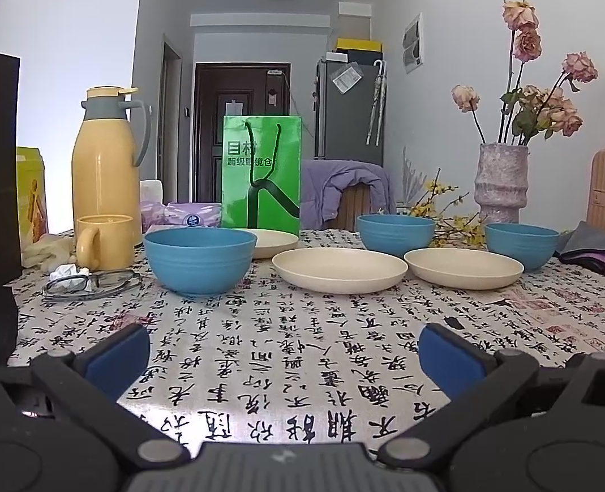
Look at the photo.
Operator: Please determine whether the spot at pixel (164, 110) is closer to the camera than the spot at pixel (596, 51).
Options: Yes | No
Robot: No
Operator: How far is the spot at pixel (335, 10) from me, looking through this camera?
Options: 2.67 metres | 4.10 metres | 1.13 metres | 1.73 metres
Robot: 4.10 metres
Operator: camera to the spot at pixel (193, 14) distance pls
Options: 4.34 metres | 2.40 metres
Robot: 4.34 metres
Operator: Measured from the camera, is the spot at pixel (6, 296) farther than the spot at pixel (268, 74)?
Options: Yes | No
Robot: No
Operator: How far away from the viewer does the spot at pixel (412, 129) sit?
Options: 5.53 metres | 11.39 metres | 1.31 metres | 2.69 metres
Robot: 2.69 metres
